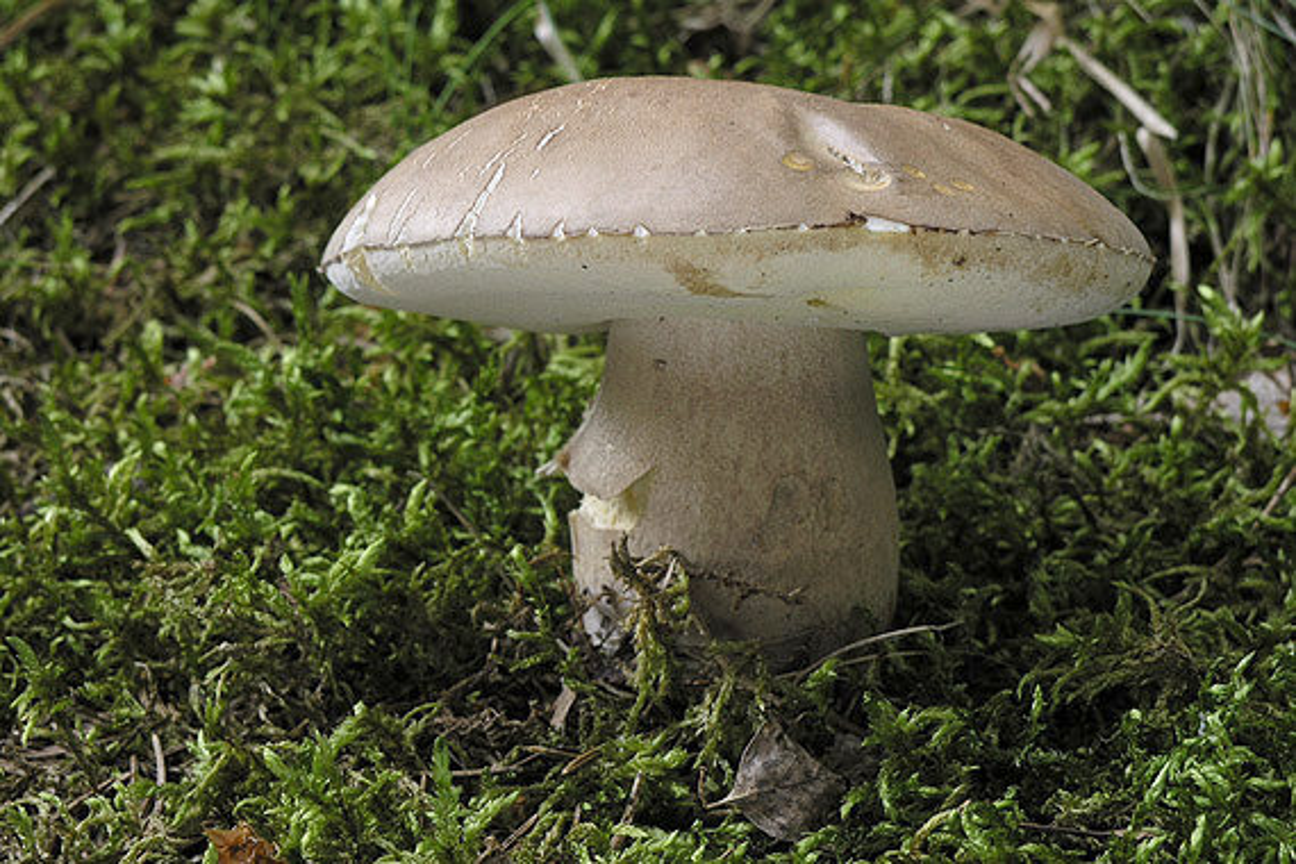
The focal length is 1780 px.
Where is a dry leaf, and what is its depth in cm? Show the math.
Pixel: (783, 785)
Endpoints: (744, 751), (821, 821)
Span in pixels = sqrt((821 - 744)^2 + (821 - 751)^2) = 104 px
Actual span ≈ 1.7 cm
Distance = focal length * actual span / span in pixels = 1780 * 1.7 / 104 = 29.1 cm
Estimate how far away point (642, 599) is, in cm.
30.4
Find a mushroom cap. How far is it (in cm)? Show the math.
Pixel: (733, 214)
Endpoints: (358, 208), (1135, 228)
Span in pixels = sqrt((1135 - 358)^2 + (228 - 208)^2) = 777 px
Actual span ≈ 11.5 cm
Distance = focal length * actual span / span in pixels = 1780 * 11.5 / 777 = 26.3 cm
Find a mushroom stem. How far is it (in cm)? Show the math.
Pixel: (740, 478)
Endpoints: (608, 342), (881, 624)
Span in pixels = sqrt((881 - 608)^2 + (624 - 342)^2) = 392 px
Actual span ≈ 6.8 cm
Distance = focal length * actual span / span in pixels = 1780 * 6.8 / 392 = 30.9 cm
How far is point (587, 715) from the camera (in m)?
0.313
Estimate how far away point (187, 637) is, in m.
0.327
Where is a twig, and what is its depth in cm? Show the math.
Pixel: (871, 642)
Endpoints: (778, 676), (960, 621)
Span in pixels = sqrt((960 - 778)^2 + (676 - 621)^2) = 190 px
Actual span ≈ 3.4 cm
Distance = focal length * actual span / span in pixels = 1780 * 3.4 / 190 = 31.9 cm
